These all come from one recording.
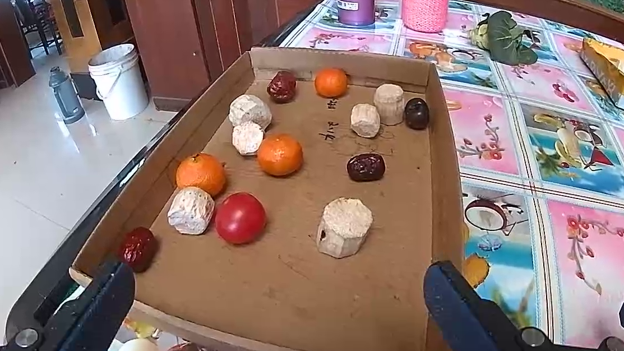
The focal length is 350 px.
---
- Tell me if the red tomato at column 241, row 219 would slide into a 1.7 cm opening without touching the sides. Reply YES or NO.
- NO.
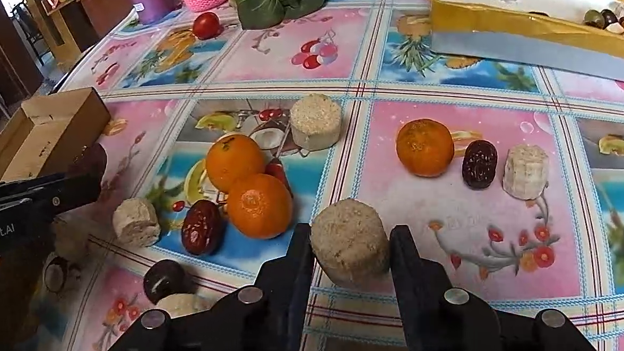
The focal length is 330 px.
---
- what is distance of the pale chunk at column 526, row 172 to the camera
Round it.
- From the lens, the pale chunk at column 526, row 172 is about 15 cm away.
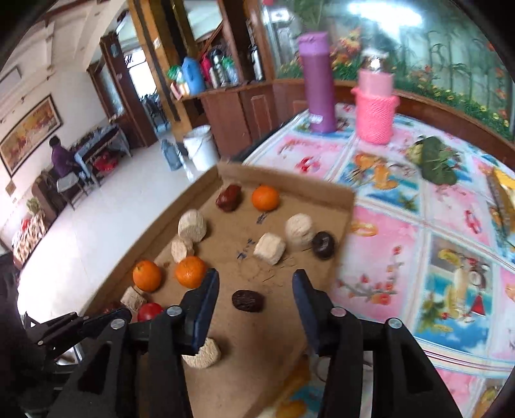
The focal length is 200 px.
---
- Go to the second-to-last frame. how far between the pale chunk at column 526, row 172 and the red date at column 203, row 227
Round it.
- Going straight from the pale chunk at column 526, row 172 to the red date at column 203, row 227 covers 17 cm.
